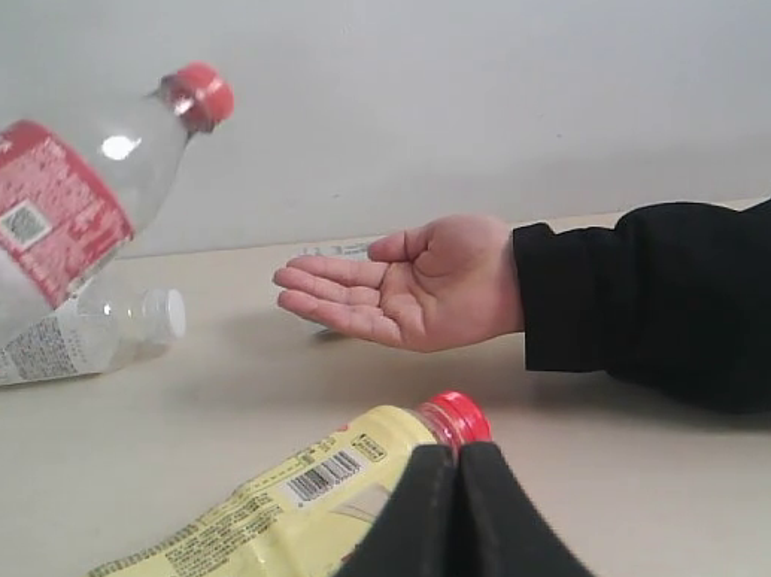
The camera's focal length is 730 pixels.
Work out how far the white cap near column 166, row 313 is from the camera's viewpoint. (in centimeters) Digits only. 53.0
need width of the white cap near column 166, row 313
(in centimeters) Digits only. 3.0
